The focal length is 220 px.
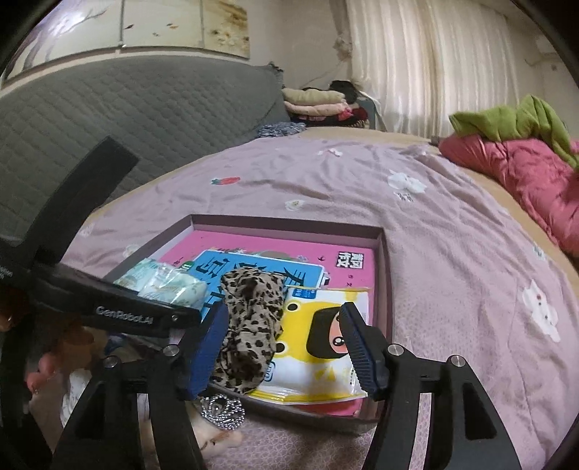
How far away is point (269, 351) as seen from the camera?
0.124 meters

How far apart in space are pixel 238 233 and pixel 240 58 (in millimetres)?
1769

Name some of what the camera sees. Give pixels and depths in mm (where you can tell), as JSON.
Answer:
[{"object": "red quilt", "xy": [514, 170]}, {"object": "yellow packet", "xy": [318, 347], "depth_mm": 144}]

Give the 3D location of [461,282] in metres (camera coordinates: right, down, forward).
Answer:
(0.200, 0.039, 0.194)

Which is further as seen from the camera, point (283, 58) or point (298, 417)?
point (283, 58)

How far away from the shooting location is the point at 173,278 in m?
0.178

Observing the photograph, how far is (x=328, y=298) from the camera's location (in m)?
0.188

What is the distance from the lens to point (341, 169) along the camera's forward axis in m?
0.522

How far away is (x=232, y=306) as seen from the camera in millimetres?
167

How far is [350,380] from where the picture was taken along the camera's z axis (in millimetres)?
118

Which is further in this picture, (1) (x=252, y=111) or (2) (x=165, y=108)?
(1) (x=252, y=111)

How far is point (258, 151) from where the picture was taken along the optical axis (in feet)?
2.450

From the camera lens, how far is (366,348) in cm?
7.9

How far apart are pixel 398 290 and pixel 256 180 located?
0.402 meters

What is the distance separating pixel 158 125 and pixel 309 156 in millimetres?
603

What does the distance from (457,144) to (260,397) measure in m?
1.023

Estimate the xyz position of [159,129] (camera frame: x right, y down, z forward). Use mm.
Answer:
(-489, -457, 678)

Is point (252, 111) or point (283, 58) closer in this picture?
point (252, 111)
